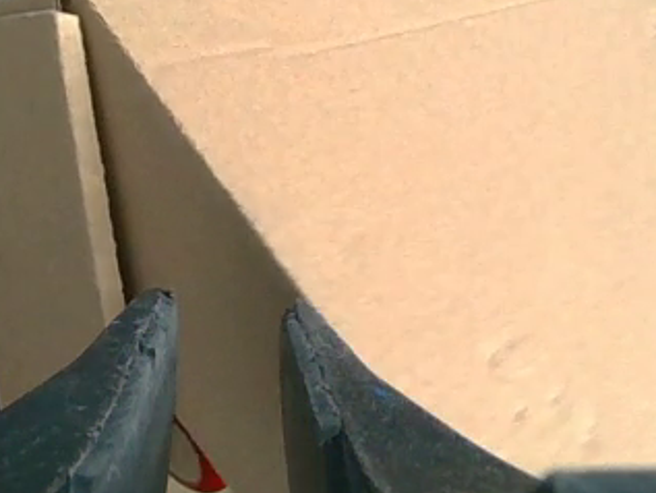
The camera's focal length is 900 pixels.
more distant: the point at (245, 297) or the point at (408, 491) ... The point at (245, 297).
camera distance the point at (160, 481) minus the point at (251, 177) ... -1.5 inches.
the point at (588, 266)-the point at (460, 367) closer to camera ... The point at (460, 367).
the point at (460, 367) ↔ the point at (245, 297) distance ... 1.6 inches.
